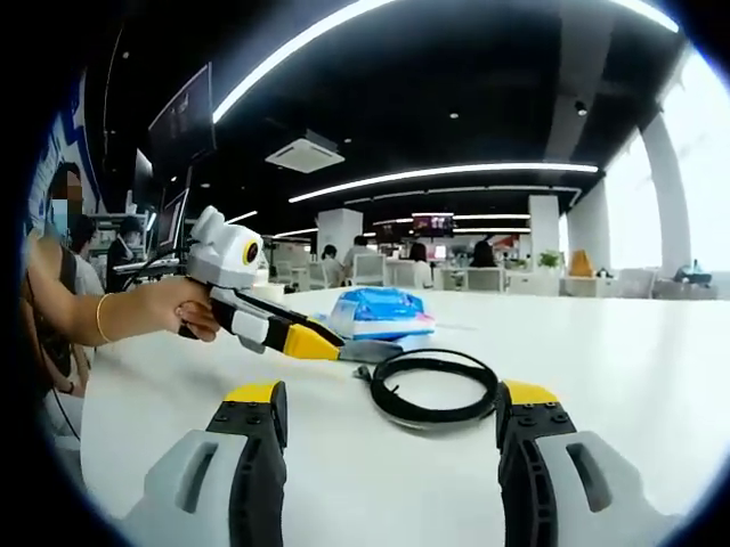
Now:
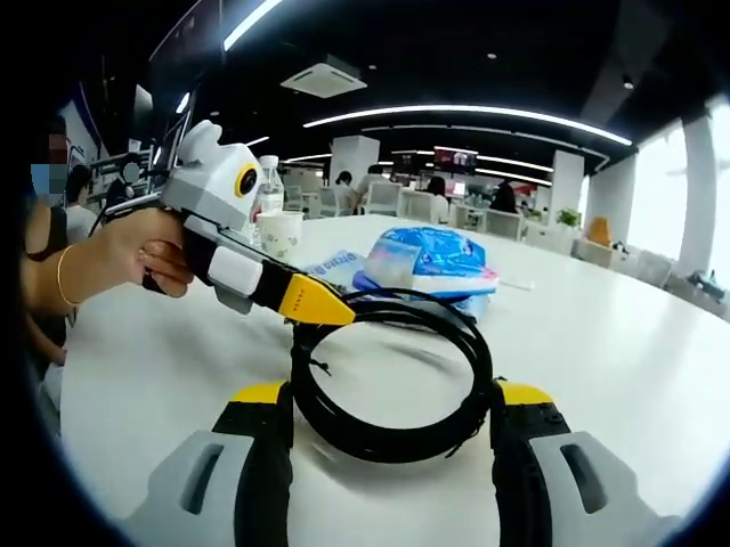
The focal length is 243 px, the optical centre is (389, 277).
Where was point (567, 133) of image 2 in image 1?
[536, 177]
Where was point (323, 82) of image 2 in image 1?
[304, 157]
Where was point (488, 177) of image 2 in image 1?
[468, 235]
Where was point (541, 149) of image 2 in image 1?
[515, 198]
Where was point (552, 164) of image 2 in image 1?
[528, 210]
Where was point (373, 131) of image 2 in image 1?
[355, 203]
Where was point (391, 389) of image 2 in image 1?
[335, 393]
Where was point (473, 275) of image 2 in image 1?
[408, 319]
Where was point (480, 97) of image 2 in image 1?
[451, 158]
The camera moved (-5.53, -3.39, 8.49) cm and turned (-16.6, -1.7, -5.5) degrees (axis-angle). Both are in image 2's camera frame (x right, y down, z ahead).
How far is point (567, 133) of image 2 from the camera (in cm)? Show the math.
Match in image 1: (536, 177)
Lens distortion: too large to triangulate
Estimated depth ≈ 327.8 cm
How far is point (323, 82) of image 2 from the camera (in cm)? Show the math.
Match in image 1: (304, 157)
Lens distortion: too large to triangulate
Estimated depth ≈ 268.0 cm
